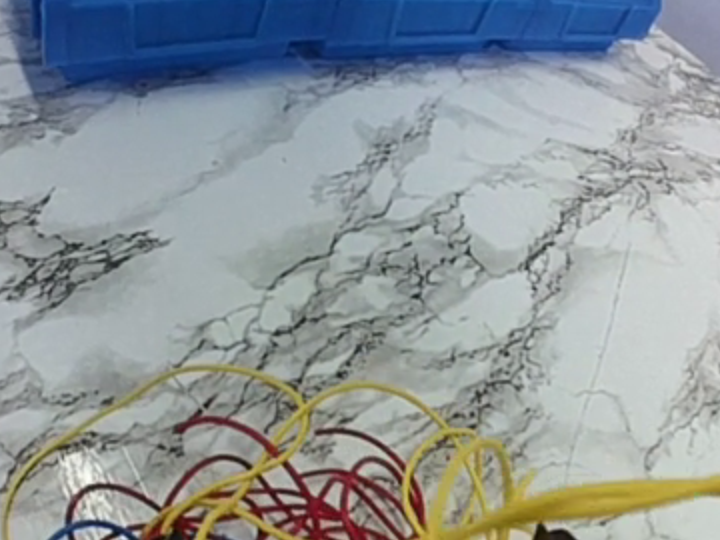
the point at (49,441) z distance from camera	20.0 cm
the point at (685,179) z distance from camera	41.6 cm
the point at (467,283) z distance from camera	29.8 cm
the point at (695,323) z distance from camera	32.2 cm
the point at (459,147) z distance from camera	36.5 cm
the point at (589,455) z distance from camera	25.2 cm
